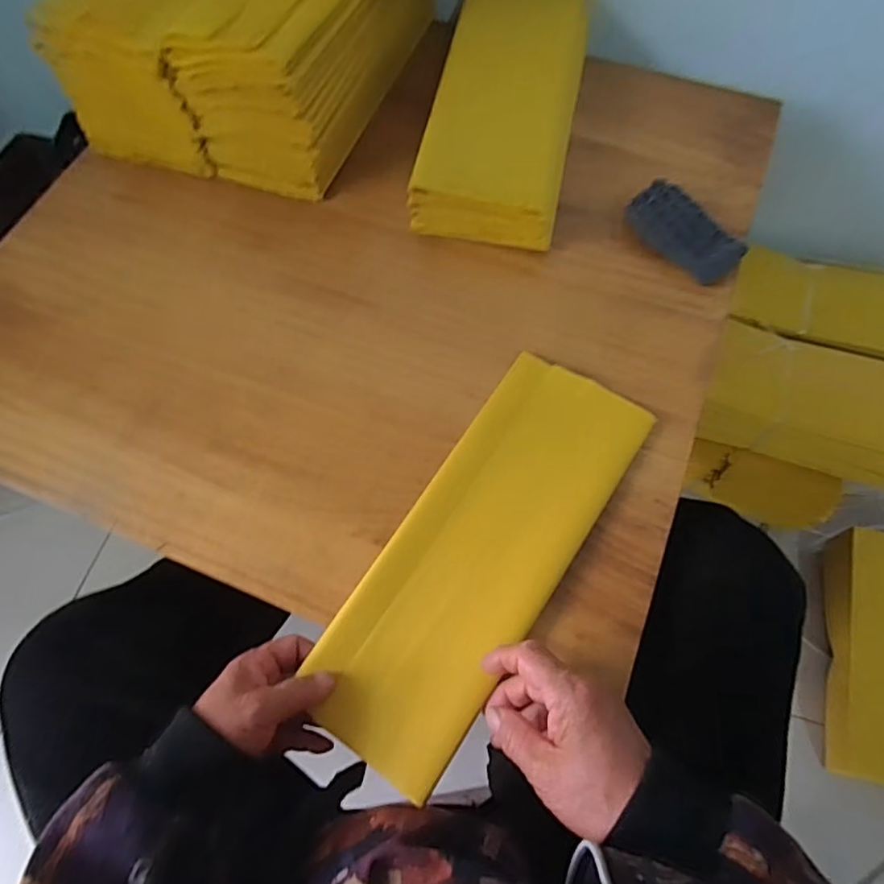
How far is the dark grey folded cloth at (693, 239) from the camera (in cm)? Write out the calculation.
Edge pixels: (636, 194), (730, 275)
True size ≈ 11.4 cm
Apparent size = √((730 − 636)² + (275 − 194)²) = 124 px
Focal length ≈ 570 px
Distance from the camera = focal length × true size / apparent size = 570 × 11.4 / 124 = 52.4 cm
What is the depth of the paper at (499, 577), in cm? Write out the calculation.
Edge pixels: (580, 376), (352, 753)
True size ≈ 32.0 cm
Apparent size = √((580 − 352)² + (753 − 376)²) = 441 px
Distance from the camera = focal length × true size / apparent size = 570 × 32.0 / 441 = 41.4 cm
